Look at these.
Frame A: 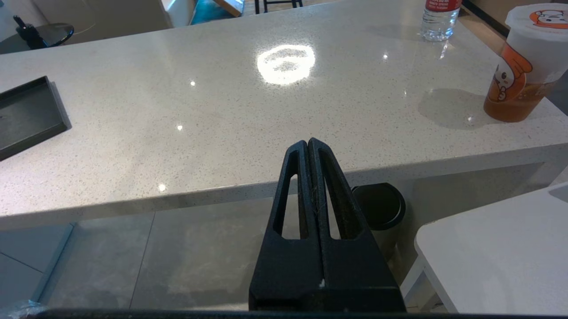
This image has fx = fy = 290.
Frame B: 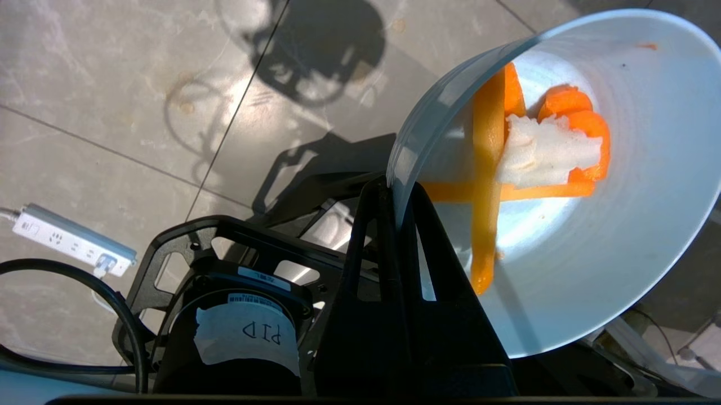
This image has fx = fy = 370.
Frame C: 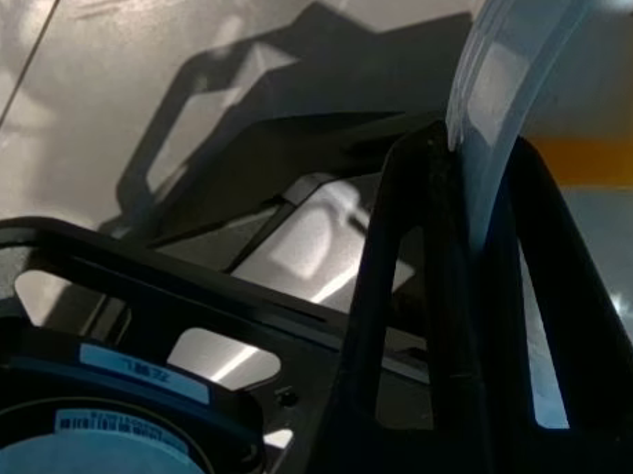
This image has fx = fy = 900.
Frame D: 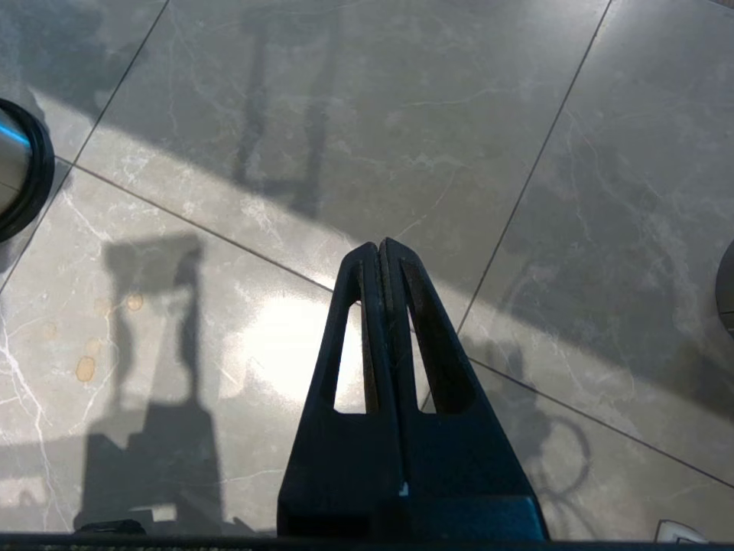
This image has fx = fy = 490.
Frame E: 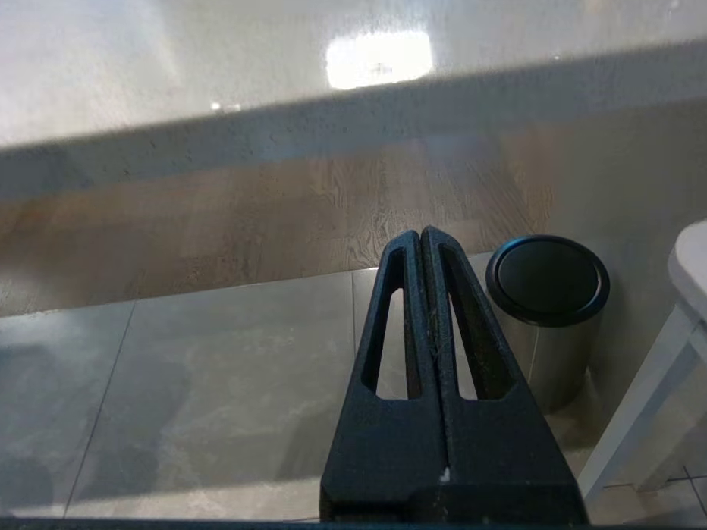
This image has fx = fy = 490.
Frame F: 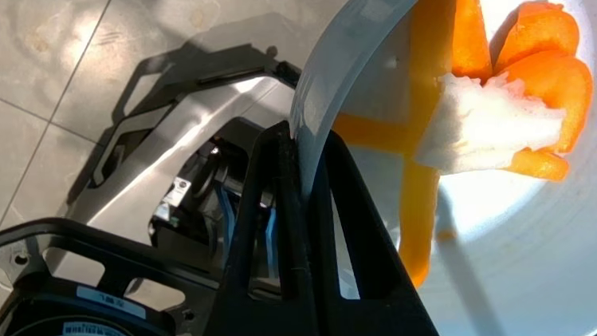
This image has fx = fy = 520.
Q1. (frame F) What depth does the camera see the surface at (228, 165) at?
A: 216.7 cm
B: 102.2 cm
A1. B

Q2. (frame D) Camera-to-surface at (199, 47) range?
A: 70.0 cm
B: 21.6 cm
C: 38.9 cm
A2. A

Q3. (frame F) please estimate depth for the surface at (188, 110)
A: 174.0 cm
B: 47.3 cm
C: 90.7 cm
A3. C

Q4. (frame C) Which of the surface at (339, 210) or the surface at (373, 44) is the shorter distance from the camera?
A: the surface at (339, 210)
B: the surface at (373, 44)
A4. A

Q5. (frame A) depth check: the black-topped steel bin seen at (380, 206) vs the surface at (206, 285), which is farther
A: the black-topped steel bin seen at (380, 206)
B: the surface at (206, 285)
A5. B

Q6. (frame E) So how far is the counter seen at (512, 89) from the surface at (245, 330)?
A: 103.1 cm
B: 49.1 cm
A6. A

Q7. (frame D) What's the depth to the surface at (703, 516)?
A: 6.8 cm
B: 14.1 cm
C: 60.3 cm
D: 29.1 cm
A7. C

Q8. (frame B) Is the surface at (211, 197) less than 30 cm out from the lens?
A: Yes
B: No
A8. B

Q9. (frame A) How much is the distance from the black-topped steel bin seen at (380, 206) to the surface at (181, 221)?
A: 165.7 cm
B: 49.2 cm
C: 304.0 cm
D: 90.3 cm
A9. D

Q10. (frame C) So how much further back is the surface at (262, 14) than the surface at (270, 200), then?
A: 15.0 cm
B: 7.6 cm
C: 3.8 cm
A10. A

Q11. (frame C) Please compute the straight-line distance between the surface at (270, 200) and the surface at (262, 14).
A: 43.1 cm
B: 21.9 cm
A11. B

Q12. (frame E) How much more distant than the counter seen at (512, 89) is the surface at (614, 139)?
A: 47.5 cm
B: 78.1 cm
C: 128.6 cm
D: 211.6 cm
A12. A

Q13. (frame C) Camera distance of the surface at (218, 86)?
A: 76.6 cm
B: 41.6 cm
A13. A

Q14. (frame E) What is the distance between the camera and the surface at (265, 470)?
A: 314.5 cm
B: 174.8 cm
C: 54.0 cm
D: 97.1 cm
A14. D

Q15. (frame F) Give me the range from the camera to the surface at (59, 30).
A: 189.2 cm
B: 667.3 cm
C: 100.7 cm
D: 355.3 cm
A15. C

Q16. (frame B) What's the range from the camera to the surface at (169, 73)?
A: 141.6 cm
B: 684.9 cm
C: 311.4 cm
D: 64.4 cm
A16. D

